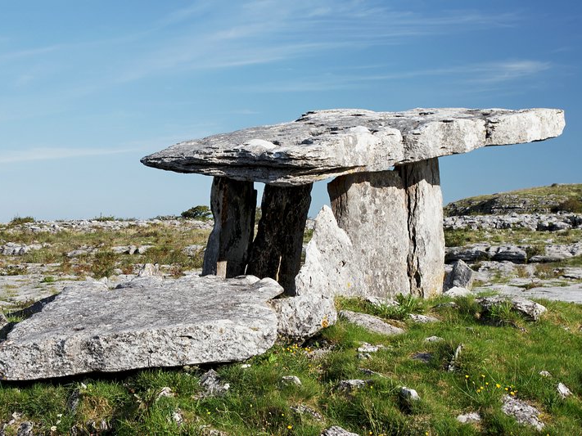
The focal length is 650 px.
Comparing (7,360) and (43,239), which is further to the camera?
(43,239)

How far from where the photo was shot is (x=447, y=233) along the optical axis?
34.0 meters

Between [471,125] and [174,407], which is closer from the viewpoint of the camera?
[174,407]

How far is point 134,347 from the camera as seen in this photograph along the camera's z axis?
8.57m

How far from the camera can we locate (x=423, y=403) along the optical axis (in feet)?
26.2

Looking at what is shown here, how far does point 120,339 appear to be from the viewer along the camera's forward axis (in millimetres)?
8588

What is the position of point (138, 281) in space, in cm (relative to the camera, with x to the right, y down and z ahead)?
(-287, 120, 1225)

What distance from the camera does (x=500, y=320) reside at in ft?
37.5

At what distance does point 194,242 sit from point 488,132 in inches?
706

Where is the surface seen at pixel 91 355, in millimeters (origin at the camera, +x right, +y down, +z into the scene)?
(-2652, 1826, 8614)

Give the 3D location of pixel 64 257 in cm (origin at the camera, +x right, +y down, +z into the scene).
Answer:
(-928, 161, 2654)

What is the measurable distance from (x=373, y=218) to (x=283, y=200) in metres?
2.51

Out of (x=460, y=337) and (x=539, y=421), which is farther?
(x=460, y=337)

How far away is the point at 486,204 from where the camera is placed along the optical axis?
56290 mm

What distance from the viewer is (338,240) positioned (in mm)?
13280

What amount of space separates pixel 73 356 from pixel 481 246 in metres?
21.5

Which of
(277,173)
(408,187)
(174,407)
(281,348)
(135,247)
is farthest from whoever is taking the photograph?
(135,247)

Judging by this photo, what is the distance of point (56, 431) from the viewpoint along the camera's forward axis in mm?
8196

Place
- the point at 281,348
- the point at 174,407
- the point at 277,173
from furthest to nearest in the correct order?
the point at 277,173 > the point at 281,348 > the point at 174,407

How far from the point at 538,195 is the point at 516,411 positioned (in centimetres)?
5065

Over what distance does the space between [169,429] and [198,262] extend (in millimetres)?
17147

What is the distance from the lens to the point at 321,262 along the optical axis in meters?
12.8

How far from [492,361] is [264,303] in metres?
3.43
